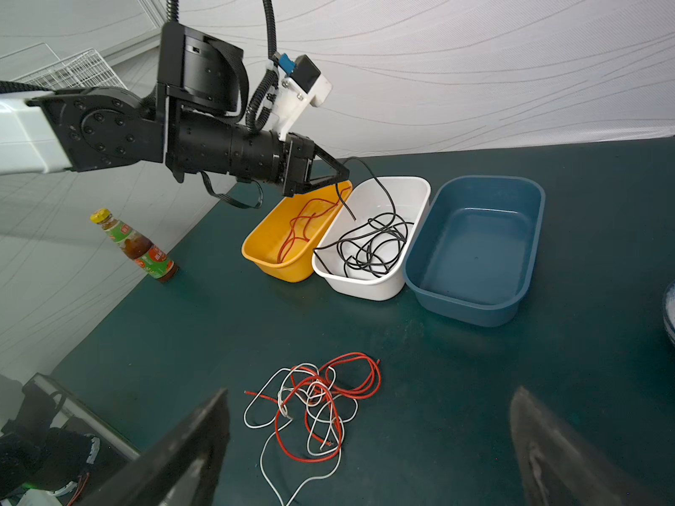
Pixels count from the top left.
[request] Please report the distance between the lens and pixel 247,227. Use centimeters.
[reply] 77.8 centimeters
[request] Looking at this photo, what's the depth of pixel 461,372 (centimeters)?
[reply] 34.3 centimeters
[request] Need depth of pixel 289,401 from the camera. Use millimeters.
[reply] 415 millimeters
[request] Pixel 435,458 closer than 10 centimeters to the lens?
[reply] No
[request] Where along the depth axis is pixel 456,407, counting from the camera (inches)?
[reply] 12.7 inches
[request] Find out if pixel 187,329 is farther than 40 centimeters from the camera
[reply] Yes
